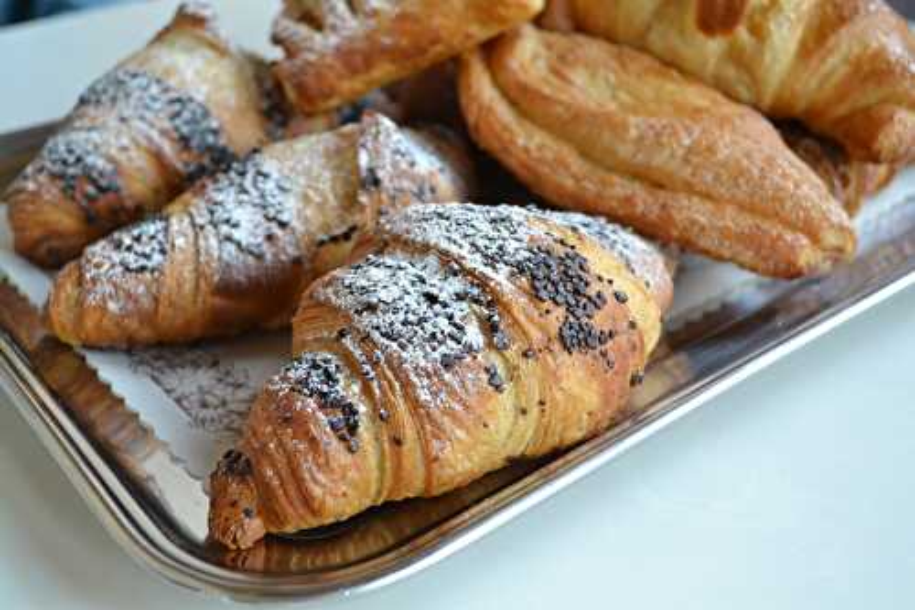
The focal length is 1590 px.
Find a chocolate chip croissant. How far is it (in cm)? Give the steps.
Pixel: (443, 365)
Opposite edges: (213, 493), (652, 248)
Size in the image = √((652 - 213)² + (493 - 248)²) = 503 px
Real size ≈ 13.5 cm
Depth = focal length · real size / size in the image = 1590 · 13.5 / 503 = 42.7 cm
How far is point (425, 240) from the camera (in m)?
0.449
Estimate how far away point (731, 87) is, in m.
0.550
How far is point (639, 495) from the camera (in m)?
0.454
